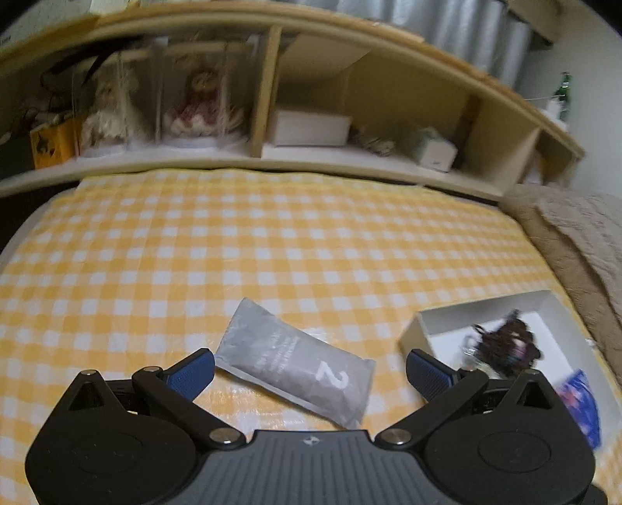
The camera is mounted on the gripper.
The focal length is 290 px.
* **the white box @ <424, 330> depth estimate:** 10 inches.
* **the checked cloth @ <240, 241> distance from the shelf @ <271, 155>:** 9 inches.
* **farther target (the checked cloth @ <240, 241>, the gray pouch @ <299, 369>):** The checked cloth.
